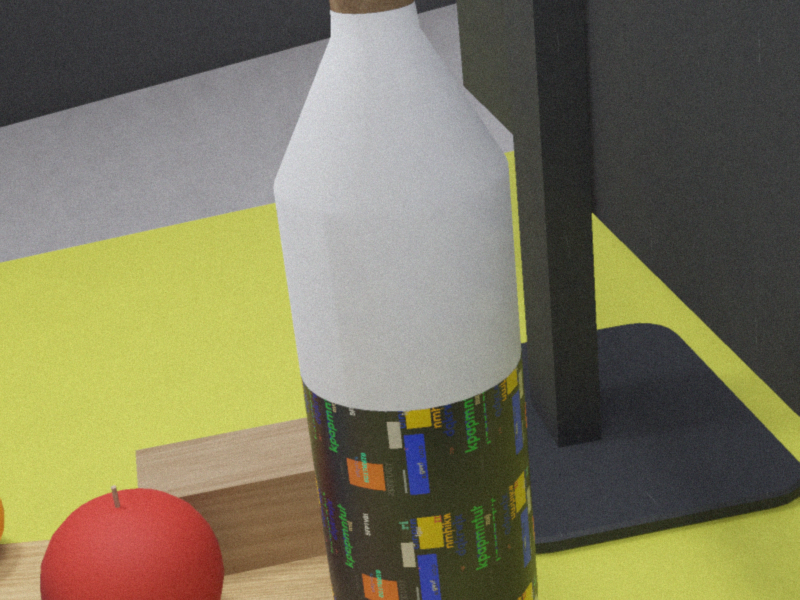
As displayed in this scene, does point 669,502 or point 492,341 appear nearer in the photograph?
point 492,341

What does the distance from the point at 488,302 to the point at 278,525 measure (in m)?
0.233

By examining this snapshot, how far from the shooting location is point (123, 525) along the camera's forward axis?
583mm

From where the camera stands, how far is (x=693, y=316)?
89.5 centimetres

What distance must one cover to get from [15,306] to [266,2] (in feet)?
11.392

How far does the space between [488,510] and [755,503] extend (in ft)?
0.719

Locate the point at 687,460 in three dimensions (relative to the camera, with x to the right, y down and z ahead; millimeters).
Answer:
(154, 86, 711)

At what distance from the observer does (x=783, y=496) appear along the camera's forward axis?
0.677 metres

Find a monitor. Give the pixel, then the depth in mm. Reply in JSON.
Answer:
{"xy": [691, 206], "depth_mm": 550}

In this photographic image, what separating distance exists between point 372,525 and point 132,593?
126mm

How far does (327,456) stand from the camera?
51.4 cm

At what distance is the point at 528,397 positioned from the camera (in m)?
0.793

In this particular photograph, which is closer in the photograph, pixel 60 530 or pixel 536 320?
pixel 60 530

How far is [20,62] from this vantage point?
388.1 cm

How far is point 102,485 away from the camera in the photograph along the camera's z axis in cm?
76.8

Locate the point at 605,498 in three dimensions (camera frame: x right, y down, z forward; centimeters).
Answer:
(10.6, 10.3, 68.6)

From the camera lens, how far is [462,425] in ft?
1.617
